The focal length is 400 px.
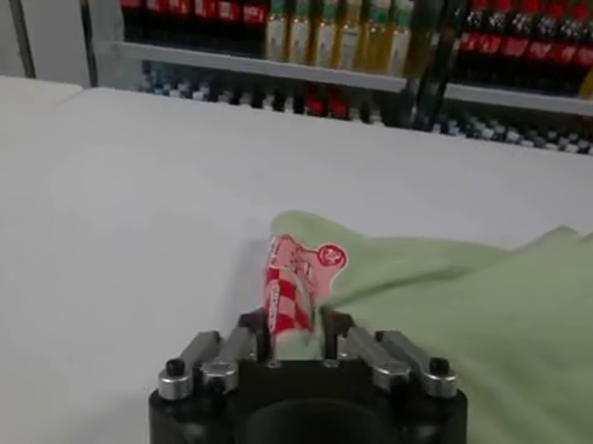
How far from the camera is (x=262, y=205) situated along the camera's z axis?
0.356 m

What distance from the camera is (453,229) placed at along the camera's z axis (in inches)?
14.56

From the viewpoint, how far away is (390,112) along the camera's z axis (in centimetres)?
135.4

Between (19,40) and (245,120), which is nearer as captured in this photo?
(245,120)

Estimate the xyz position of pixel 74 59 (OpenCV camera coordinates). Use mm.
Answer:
(-1020, -745, 1762)

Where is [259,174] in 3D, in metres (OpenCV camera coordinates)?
(-0.038, -0.048, 0.403)

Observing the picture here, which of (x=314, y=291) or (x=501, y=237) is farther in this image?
(x=501, y=237)

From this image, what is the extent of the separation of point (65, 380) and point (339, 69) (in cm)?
118.0

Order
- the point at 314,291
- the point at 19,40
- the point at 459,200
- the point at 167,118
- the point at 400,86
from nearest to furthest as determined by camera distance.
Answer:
the point at 314,291
the point at 459,200
the point at 167,118
the point at 400,86
the point at 19,40

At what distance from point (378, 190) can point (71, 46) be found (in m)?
1.879

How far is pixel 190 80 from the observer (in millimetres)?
1388

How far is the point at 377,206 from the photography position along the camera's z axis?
38.5 centimetres

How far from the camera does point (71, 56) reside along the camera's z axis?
1756 millimetres

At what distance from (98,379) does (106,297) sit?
5.9cm

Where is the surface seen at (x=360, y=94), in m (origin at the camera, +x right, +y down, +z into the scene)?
(0.226, -0.454, 1.448)

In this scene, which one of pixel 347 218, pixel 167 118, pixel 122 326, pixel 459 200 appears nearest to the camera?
pixel 122 326

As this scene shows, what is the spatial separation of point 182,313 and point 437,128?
128.7cm

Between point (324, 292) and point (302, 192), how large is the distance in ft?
0.467

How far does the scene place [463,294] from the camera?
27.8 cm

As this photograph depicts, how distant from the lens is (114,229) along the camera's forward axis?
0.294 metres

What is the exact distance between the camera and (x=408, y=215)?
38.1 centimetres

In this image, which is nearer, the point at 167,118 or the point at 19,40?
the point at 167,118

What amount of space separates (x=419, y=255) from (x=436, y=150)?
0.269 m
